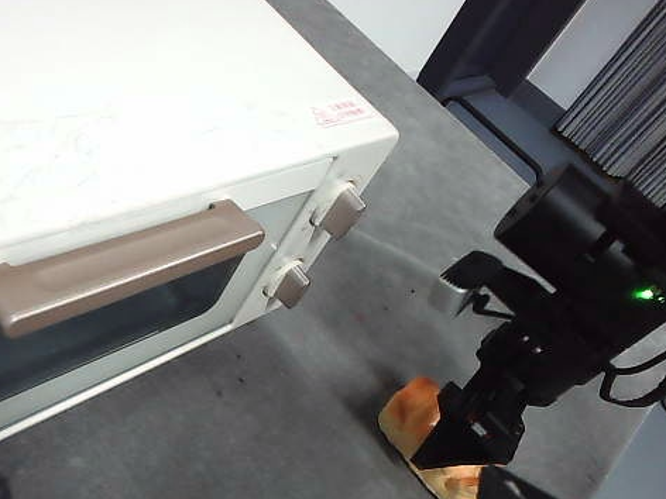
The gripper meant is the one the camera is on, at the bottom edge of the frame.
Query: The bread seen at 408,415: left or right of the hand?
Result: Pretty sure it's right.
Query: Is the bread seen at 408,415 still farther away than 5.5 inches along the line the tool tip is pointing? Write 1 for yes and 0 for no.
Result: 1
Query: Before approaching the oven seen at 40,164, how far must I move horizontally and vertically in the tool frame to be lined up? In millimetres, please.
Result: You'd move 83 millimetres left and 45 millimetres up.
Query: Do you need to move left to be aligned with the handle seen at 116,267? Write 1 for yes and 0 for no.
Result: 1
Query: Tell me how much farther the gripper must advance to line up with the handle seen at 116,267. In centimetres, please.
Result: Approximately 14.4 centimetres.
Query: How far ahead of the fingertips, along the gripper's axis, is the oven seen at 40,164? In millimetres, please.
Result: Approximately 157 millimetres.
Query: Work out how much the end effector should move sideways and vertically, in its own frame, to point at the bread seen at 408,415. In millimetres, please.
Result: It's 125 millimetres right and 163 millimetres down.
